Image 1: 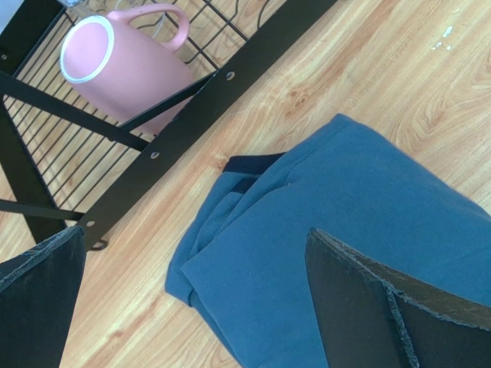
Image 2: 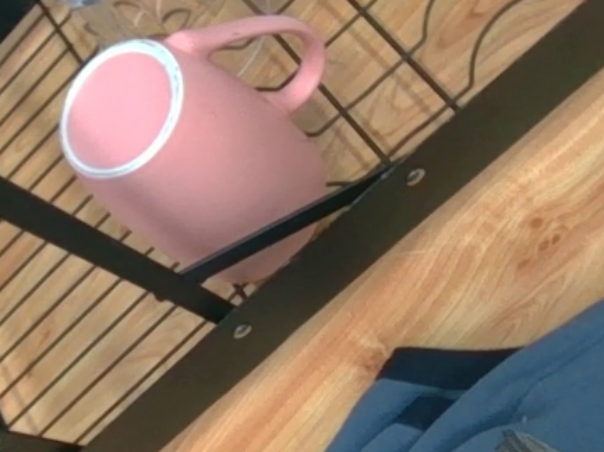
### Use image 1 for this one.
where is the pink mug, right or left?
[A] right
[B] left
[B] left

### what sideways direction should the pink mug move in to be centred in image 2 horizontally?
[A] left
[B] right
[B] right

